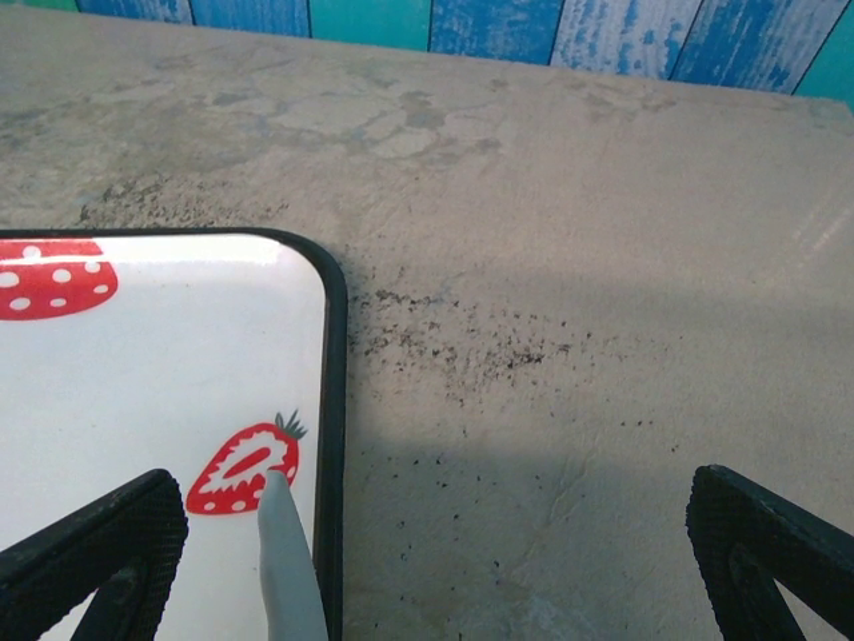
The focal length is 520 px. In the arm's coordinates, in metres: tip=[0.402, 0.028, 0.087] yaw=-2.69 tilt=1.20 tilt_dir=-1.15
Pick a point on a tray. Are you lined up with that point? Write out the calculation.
Tray: pixel (184, 353)
Where the gripper would land, going straight down: (413, 601)
Error right in the picture ≈ -0.092 m
Error up in the picture ≈ 0.085 m
Picture right, in the arm's axes = (cos(yaw), sin(yaw)) = (cos(-2.69), sin(-2.69)) = (-0.900, -0.436)
Picture up, in the arm's axes = (-sin(yaw), cos(yaw)) = (0.436, -0.900)
Move = error right × picture right + error up × picture up = -0.092 × (-0.900, -0.436) + 0.085 × (0.436, -0.900) = (0.120, -0.036) m
New position = tip + move = (0.402, 0.028) + (0.120, -0.036) = (0.522, -0.008) m
Length of the move = √(0.120² + (-0.036)²) = 0.125 m
Lined up (within 0.02 m)? 0.125 ≥ 0.02, so no
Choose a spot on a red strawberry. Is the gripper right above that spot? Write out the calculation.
Red strawberry: pixel (51, 277)
Where the gripper would land, going straight down: (413, 601)
Error right in the picture ≈ -0.159 m
Error up in the picture ≈ 0.119 m
Picture right, in the arm's axes = (cos(yaw), sin(yaw)) = (cos(-2.69), sin(-2.69)) = (-0.900, -0.436)
Picture up, in the arm's axes = (-sin(yaw), cos(yaw)) = (0.436, -0.900)
Move = error right × picture right + error up × picture up = -0.159 × (-0.900, -0.436) + 0.119 × (0.436, -0.900) = (0.195, -0.038) m
New position = tip + move = (0.402, 0.028) + (0.195, -0.038) = (0.597, -0.010) m
Length of the move = √(0.195² + (-0.038)²) = 0.199 m
Lined up (within 0.02 m)? 0.199 ≥ 0.02, so no
